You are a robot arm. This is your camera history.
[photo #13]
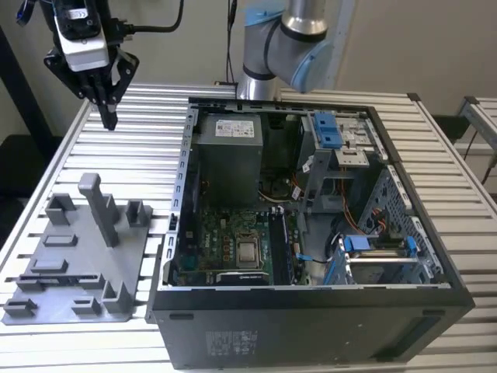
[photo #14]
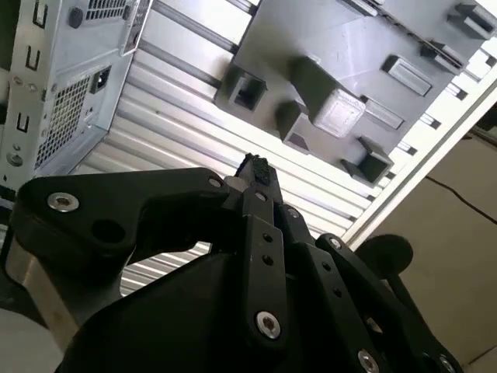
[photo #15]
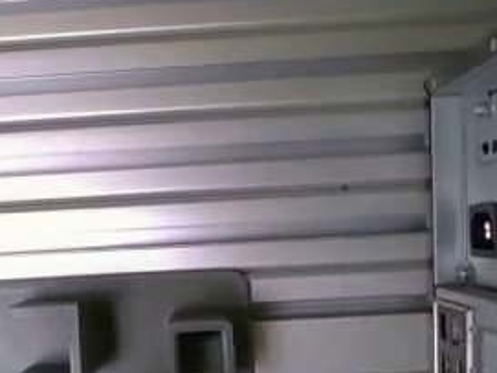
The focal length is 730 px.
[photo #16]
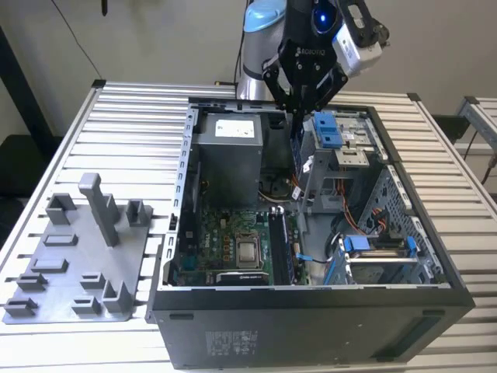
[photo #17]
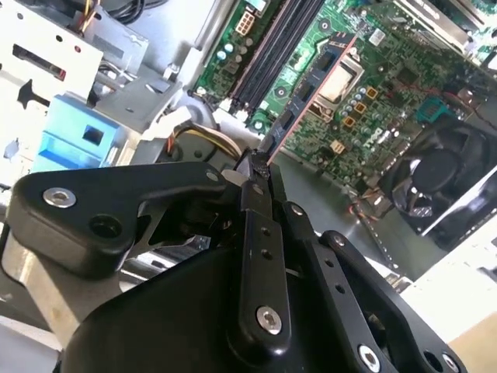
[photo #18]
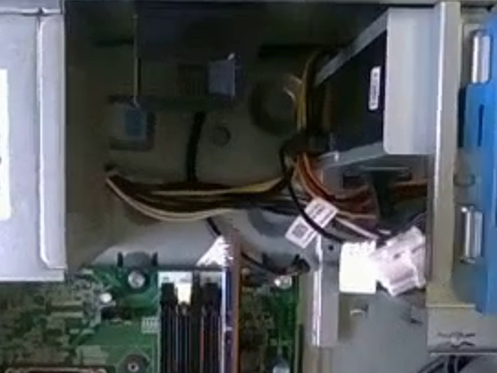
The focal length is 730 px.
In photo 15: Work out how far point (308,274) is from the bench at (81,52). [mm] 157 millimetres
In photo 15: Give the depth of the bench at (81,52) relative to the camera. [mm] 362 millimetres
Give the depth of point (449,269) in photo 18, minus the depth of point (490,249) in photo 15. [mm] -110 millimetres
